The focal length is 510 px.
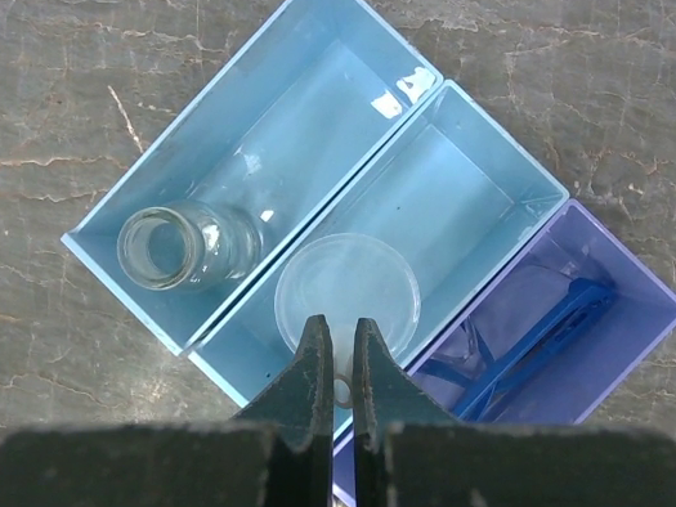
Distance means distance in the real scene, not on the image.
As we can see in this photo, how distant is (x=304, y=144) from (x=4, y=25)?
0.19 meters

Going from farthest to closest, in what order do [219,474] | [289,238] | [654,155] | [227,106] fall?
[654,155]
[227,106]
[289,238]
[219,474]

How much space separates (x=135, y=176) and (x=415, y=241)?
15.0 centimetres

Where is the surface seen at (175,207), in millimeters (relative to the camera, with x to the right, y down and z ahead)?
(-70, -20, 219)

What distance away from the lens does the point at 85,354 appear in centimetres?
30.4

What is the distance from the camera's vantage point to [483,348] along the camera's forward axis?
28.3cm

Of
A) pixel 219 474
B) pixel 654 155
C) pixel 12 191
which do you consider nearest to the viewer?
pixel 219 474

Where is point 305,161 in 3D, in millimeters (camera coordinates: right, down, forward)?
(-18, -52, 289)

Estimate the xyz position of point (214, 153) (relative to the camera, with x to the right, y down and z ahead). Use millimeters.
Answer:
(-67, -54, 277)

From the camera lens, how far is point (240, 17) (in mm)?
290

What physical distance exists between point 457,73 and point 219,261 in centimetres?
17.0

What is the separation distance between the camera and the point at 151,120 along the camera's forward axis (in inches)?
11.64

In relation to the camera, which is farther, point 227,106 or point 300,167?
point 300,167

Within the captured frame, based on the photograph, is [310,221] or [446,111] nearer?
[310,221]

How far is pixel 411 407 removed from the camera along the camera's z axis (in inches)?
3.26

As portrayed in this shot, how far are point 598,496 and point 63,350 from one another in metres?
0.33

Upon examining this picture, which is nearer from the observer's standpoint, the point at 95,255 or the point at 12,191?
the point at 95,255

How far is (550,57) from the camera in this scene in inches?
11.10

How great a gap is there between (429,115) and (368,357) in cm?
17.4

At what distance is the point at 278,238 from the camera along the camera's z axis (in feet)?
0.96

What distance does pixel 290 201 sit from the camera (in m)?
0.29

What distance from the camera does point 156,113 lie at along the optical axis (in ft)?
0.97

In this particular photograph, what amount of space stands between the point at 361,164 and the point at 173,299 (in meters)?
0.10
